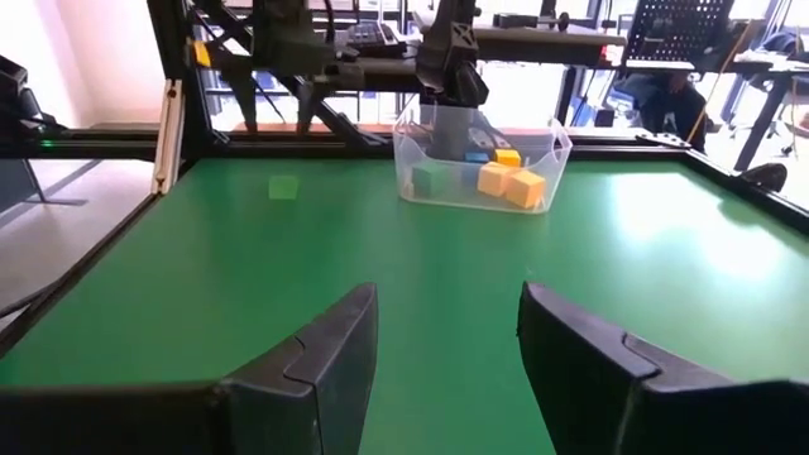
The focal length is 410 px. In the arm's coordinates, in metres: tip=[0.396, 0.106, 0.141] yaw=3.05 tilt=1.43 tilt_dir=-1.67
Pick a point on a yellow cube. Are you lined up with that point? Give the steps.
Yellow cube: at (526, 183)
Going straight down, the gripper lands: below the image
Gap right in the image: about 0.120 m
Gap up in the image: about 0.341 m
Image right, in the arm's axes = (cos(yaw), sin(yaw)) = (cos(3.05), sin(3.05)) = (-0.996, 0.091)
Image up, in the arm's axes = (-sin(yaw), cos(yaw)) = (-0.091, -0.996)
Move = gap right * image right + gap up * image up = 0.120 * (-0.996, 0.091) + 0.341 * (-0.091, -0.996) = (-0.151, -0.329) m
New position = tip + move = (0.396, 0.106) + (-0.151, -0.329) = (0.245, -0.223) m
Length of the move = sqrt((-0.151)^2 + (-0.329)^2) = 0.362 m
Lined up (within 0.02 m)? 0.362 >= 0.02, so no
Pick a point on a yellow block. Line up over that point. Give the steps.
Yellow block: at (493, 178)
Going straight down, the gripper lands: below the image
Gap right in the image: about 0.083 m
Gap up in the image: about 0.343 m
Image right, in the arm's axes = (cos(yaw), sin(yaw)) = (cos(3.05), sin(3.05)) = (-0.996, 0.091)
Image up, in the arm's axes = (-sin(yaw), cos(yaw)) = (-0.091, -0.996)
Move = gap right * image right + gap up * image up = 0.083 * (-0.996, 0.091) + 0.343 * (-0.091, -0.996) = (-0.114, -0.334) m
New position = tip + move = (0.396, 0.106) + (-0.114, -0.334) = (0.282, -0.228) m
Length of the move = sqrt((-0.114)^2 + (-0.334)^2) = 0.353 m
Lined up already (within 0.02 m)? 0.353 >= 0.02, so no
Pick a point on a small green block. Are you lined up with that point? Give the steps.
Small green block: at (431, 172)
Going straight down, the gripper lands: below the image
Gap right in the image: about 0.014 m
Gap up in the image: about 0.355 m
Image right, in the arm's axes = (cos(yaw), sin(yaw)) = (cos(3.05), sin(3.05)) = (-0.996, 0.091)
Image up, in the arm's axes = (-sin(yaw), cos(yaw)) = (-0.091, -0.996)
Move = gap right * image right + gap up * image up = 0.014 * (-0.996, 0.091) + 0.355 * (-0.091, -0.996) = (-0.046, -0.352) m
New position = tip + move = (0.396, 0.106) + (-0.046, -0.352) = (0.350, -0.246) m
Length of the move = sqrt((-0.046)^2 + (-0.352)^2) = 0.355 m
Lined up (within 0.02 m)? 0.355 >= 0.02, so no
